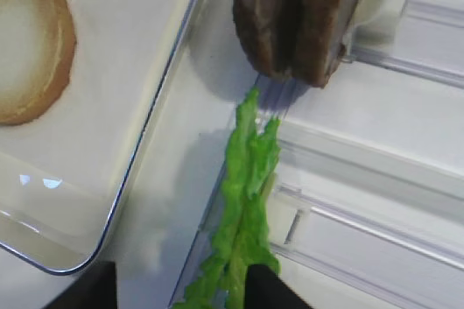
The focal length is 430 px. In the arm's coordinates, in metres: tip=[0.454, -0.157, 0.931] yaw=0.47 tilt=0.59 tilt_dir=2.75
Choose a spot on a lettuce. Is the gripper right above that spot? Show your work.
Lettuce: pixel (241, 229)
Going straight down, the gripper lands at: (272, 255)
Offset right in the image ≈ 0.008 m, ignoring height (the point only appears left of the landing spot because of the viewpoint)
Offset up in the image ≈ 0.016 m
Image right, in the arm's axes = (cos(yaw), sin(yaw)) = (cos(0.47), sin(0.47)) = (0.892, 0.453)
Image up, in the arm's axes = (-sin(yaw), cos(yaw)) = (-0.453, 0.892)
Move = offset right × image right + offset up × image up = 0.008 × (0.892, 0.453) + 0.016 × (-0.453, 0.892) = (0.000, 0.018) m
Target = tip + move = (0.454, -0.157) + (0.000, 0.018) = (0.454, -0.139) m
Length of the move = √(0.000² + 0.018²) = 0.018 m
Lined up (within 0.02 m)? 0.018 < 0.02, so yes
